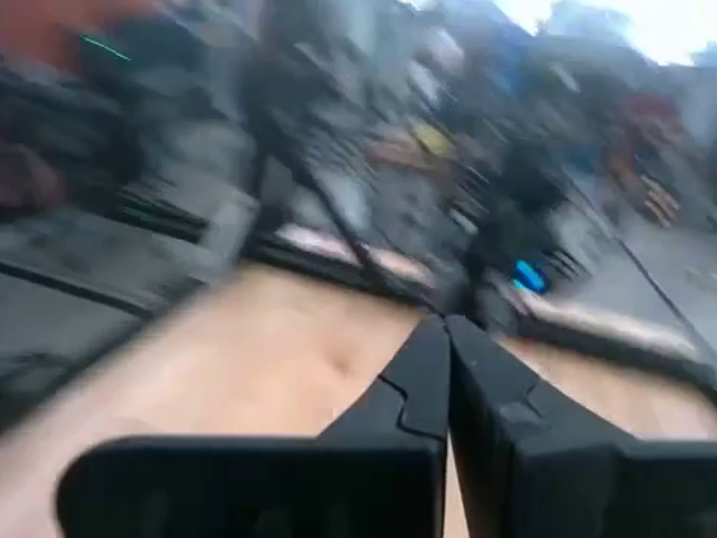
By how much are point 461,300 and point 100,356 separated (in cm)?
48.1

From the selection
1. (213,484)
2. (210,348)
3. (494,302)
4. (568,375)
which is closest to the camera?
(213,484)

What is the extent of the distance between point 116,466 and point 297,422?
1.544 feet

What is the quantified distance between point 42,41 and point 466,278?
0.996 m

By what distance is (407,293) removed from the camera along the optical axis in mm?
759

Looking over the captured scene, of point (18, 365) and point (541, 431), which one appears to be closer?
point (541, 431)

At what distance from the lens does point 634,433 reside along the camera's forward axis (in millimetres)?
560

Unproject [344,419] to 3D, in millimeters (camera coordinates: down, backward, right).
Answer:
(20, -64, -2)

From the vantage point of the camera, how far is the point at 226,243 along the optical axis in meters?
0.759

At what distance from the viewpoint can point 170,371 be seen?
524mm

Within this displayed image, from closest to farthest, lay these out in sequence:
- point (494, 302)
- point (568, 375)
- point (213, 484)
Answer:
1. point (213, 484)
2. point (568, 375)
3. point (494, 302)

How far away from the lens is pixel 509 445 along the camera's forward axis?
0.202 feet

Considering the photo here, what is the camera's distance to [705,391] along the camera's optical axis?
0.671m

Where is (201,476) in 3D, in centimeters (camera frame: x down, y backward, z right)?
(1.5, -3.5, -1.1)

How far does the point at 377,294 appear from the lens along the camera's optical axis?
0.775m

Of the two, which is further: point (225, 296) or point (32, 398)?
point (225, 296)

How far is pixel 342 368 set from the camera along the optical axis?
582 millimetres

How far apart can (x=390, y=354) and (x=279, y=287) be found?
22.2cm

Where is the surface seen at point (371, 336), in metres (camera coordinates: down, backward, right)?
(0.092, -0.663, 0.019)

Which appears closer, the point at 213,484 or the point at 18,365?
the point at 213,484

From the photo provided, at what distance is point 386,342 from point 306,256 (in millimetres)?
242

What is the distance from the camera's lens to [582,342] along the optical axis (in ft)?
2.392

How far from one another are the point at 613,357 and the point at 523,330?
0.144 meters
